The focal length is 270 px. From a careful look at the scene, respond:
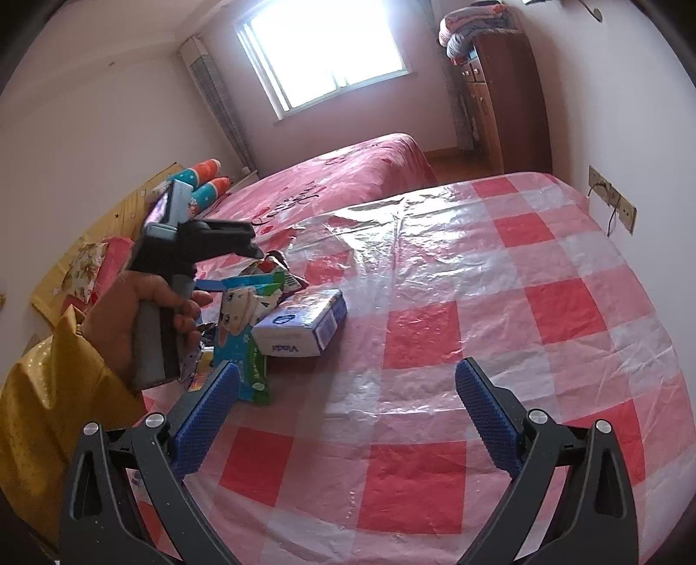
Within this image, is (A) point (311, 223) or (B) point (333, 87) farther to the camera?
(B) point (333, 87)

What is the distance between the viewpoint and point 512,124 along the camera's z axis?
0.987 metres

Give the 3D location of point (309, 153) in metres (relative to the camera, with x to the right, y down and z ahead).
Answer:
(-0.427, -1.402, 2.523)

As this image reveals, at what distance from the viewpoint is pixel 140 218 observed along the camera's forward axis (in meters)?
1.694

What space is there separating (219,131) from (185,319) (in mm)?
3210

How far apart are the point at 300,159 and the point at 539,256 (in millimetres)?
2830

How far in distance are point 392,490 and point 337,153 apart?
64.19 inches

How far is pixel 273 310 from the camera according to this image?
21.0 centimetres

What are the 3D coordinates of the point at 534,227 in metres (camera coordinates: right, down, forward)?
(0.188, -0.061, 0.221)

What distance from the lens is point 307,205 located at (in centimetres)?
80.5

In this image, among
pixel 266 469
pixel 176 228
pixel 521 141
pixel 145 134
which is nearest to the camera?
pixel 266 469

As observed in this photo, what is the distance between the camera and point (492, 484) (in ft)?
0.312

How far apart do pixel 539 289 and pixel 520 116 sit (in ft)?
4.463

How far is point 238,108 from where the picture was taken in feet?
7.561

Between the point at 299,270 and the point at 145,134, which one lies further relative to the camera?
the point at 145,134

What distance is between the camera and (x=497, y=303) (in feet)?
0.594

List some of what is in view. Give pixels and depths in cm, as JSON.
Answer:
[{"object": "bench", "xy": [522, 304], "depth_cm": 16.9}]

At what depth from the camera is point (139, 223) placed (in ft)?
5.540
